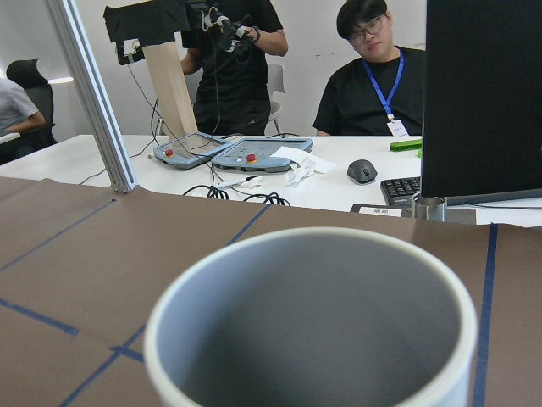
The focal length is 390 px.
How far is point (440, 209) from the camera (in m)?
0.664
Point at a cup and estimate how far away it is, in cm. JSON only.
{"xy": [315, 317], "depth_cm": 13.6}
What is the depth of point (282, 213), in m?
0.760
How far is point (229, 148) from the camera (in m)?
1.383
